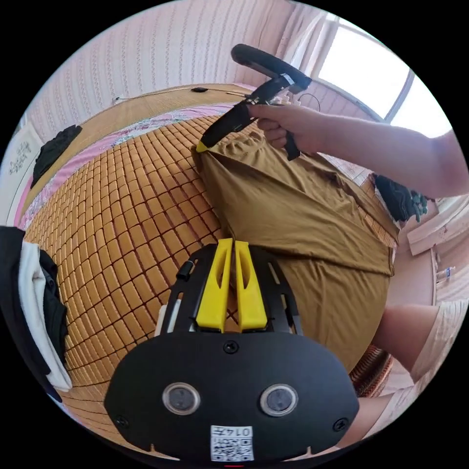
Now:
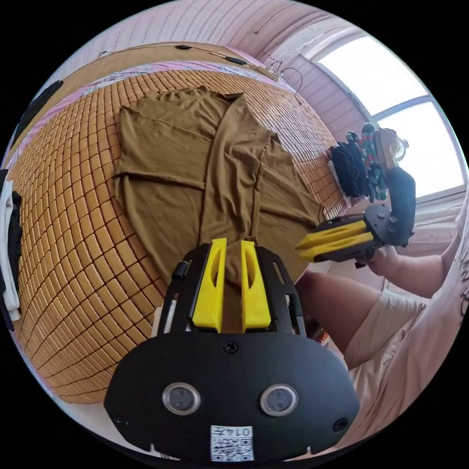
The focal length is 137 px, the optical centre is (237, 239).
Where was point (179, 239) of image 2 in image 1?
[310, 326]
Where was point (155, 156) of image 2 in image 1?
[264, 240]
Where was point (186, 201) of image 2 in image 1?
[309, 287]
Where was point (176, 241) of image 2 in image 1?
[308, 329]
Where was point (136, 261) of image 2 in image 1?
hidden
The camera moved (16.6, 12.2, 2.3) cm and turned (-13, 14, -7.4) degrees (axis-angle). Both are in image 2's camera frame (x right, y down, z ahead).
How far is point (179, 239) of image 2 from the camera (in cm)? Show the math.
Match in image 1: (310, 326)
Lens distortion: too large to triangulate
Estimated depth ≈ 23.8 cm
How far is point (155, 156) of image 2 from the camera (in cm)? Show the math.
Match in image 1: (264, 240)
Lens distortion: too large to triangulate
Estimated depth ≈ 23.2 cm
